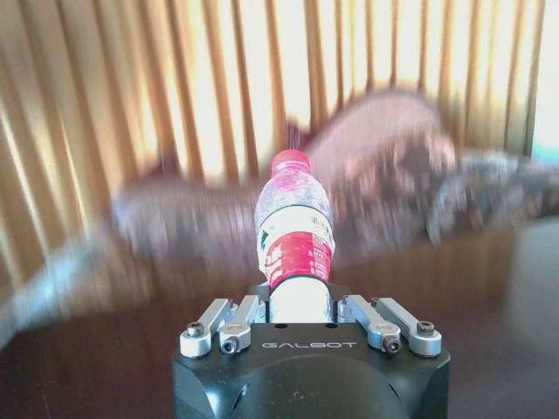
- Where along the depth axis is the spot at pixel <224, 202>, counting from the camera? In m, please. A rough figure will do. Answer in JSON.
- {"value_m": 1.5}
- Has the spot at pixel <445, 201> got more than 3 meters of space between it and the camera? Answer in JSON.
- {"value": false}
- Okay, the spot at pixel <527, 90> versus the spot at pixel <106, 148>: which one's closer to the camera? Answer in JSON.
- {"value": "spot at pixel <106, 148>"}
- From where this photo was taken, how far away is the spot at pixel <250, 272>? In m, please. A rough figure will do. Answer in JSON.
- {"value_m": 1.4}
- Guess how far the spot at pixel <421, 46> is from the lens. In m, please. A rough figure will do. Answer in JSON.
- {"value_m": 2.2}
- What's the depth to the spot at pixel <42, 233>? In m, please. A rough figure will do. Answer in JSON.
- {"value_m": 2.0}
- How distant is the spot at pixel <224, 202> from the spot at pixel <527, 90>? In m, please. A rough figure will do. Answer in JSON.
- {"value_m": 2.3}
